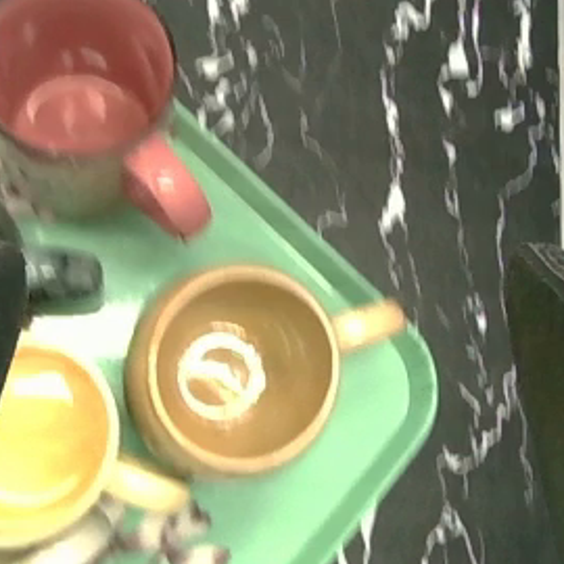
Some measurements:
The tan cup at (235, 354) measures 9.1 cm across.
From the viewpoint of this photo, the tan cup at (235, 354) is 42.8 cm away.
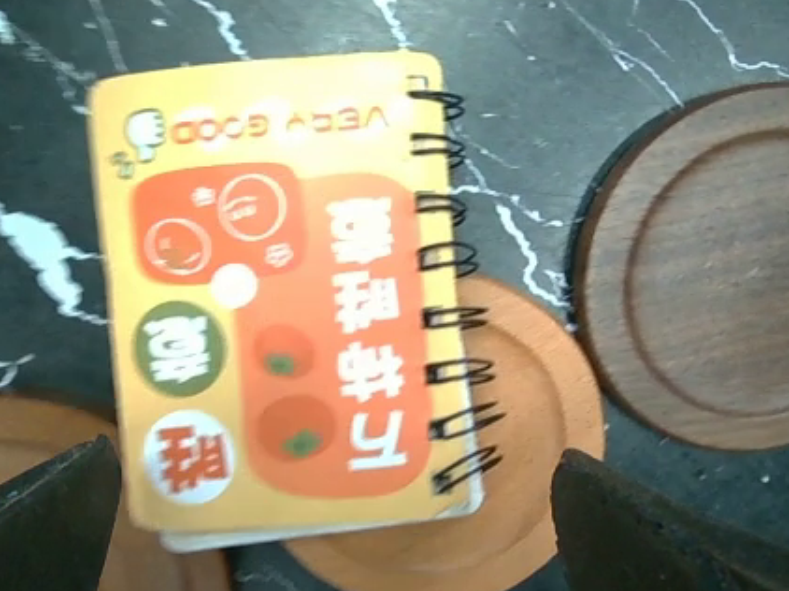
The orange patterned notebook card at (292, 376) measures 7.8 cm across.
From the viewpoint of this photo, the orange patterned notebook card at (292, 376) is 16.6 cm away.
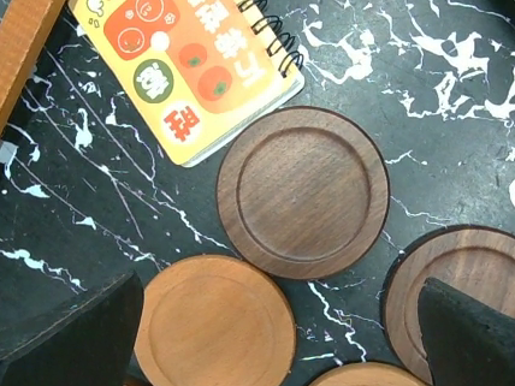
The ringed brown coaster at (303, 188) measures 8.7 cm across.
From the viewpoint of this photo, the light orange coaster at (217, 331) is 25.6 cm away.
